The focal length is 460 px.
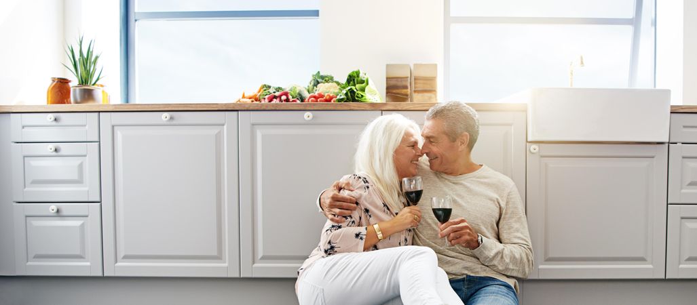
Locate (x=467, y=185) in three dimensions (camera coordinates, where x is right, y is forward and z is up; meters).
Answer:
(0.43, 1.66, -0.12)

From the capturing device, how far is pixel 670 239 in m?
2.00

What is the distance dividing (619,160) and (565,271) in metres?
0.54

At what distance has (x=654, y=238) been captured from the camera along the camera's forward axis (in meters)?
2.00

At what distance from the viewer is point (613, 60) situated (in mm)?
3045

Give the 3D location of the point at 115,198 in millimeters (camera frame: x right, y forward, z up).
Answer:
(-1055, 2059, -207)

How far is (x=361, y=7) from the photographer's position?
2734 millimetres

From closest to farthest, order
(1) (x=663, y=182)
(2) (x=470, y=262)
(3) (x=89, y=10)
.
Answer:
(2) (x=470, y=262)
(1) (x=663, y=182)
(3) (x=89, y=10)

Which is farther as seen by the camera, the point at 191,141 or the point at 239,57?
the point at 239,57

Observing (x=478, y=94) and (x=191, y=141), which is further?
(x=478, y=94)

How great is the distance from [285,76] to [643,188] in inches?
84.2

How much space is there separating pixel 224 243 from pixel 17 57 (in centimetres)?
155

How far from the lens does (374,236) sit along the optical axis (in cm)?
144

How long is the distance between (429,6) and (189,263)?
1.96 meters

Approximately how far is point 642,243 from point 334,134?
56.7 inches

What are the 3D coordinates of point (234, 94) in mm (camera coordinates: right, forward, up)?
(-778, 3109, 396)

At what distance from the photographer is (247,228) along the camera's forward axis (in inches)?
80.0

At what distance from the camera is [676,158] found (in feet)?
6.57

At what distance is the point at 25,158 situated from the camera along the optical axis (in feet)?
6.82

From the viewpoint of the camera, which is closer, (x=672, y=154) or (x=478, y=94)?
(x=672, y=154)

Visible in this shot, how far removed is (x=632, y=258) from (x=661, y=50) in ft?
5.25

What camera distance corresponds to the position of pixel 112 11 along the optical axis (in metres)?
2.97

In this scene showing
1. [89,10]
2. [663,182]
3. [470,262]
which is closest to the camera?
[470,262]
